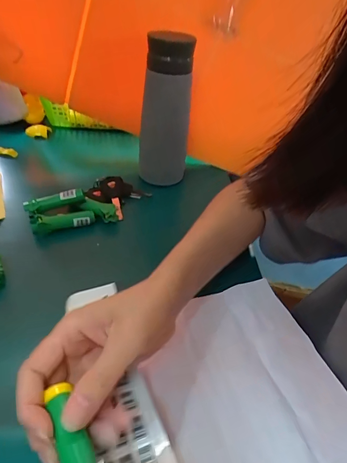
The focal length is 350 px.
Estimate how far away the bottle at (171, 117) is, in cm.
49.6
